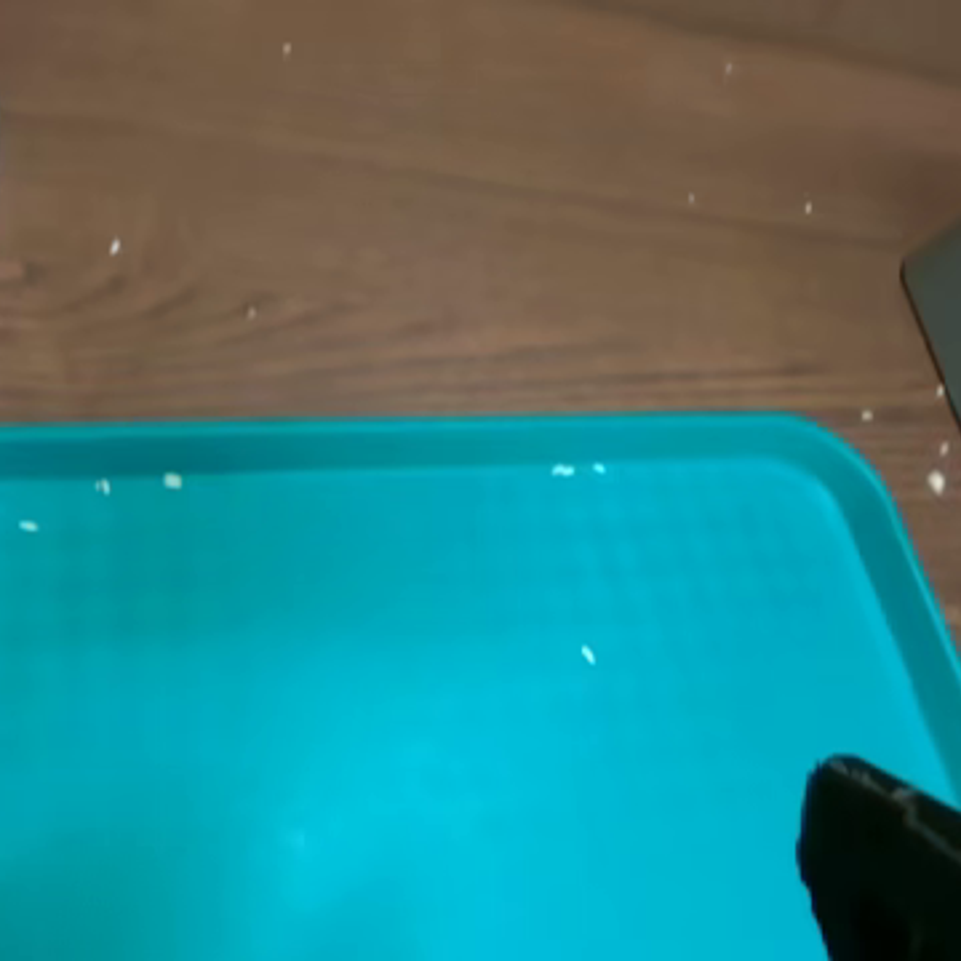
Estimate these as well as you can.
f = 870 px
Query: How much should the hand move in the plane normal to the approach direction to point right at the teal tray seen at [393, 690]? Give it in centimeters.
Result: right by 0.1 centimetres, down by 12.8 centimetres
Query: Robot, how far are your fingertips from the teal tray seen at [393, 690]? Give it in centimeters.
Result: approximately 21.5 centimetres
